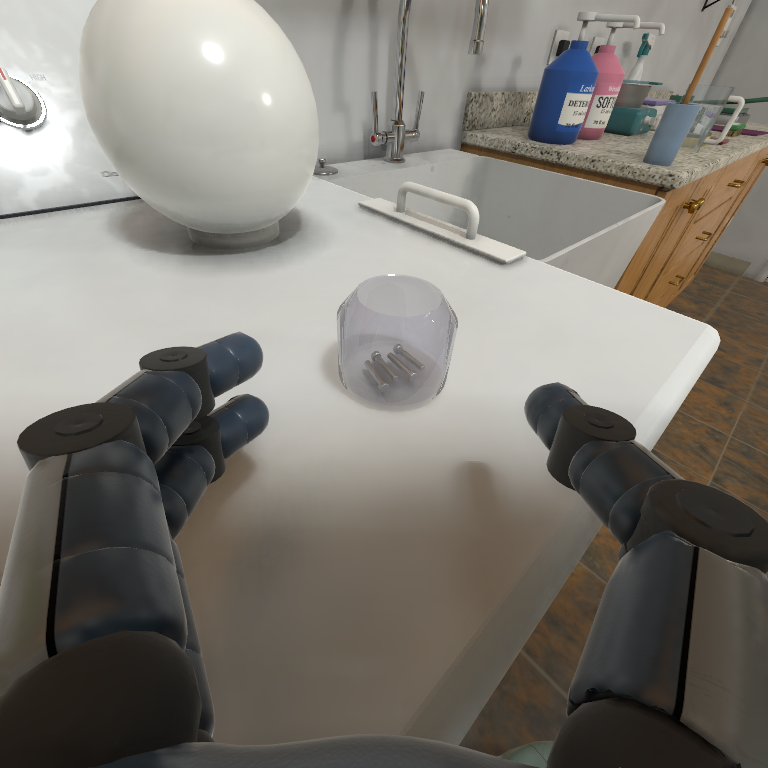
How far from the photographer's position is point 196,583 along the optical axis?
0.420ft

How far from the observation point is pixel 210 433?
10.8 cm

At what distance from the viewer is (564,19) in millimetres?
1159

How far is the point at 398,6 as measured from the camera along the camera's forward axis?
789 mm

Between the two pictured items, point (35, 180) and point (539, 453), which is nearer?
point (539, 453)

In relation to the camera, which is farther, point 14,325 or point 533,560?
point 14,325

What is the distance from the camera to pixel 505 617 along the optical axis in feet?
0.415

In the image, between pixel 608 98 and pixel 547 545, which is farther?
pixel 608 98

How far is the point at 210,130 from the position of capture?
0.245 metres

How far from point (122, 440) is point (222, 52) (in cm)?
27.9

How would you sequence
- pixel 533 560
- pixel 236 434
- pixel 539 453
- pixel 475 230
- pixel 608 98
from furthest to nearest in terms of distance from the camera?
pixel 608 98, pixel 475 230, pixel 539 453, pixel 533 560, pixel 236 434

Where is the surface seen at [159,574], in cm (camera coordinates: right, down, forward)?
(-2.9, 2.4, 4.7)

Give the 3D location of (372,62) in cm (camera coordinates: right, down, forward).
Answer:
(-2.5, -70.3, 81.2)

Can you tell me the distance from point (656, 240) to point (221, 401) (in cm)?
127.1

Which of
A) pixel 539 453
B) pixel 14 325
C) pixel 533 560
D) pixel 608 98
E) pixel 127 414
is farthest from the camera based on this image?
pixel 608 98

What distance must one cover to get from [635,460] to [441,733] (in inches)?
3.68

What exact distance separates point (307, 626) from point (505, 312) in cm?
23.7

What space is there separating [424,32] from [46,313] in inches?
40.64

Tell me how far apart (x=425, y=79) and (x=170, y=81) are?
36.70 inches

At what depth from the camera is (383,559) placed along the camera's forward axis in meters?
0.138

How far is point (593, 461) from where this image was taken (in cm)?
9.2

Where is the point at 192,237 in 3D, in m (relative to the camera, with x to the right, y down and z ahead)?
(-0.177, -0.135, 0.343)

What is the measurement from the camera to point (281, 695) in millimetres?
107
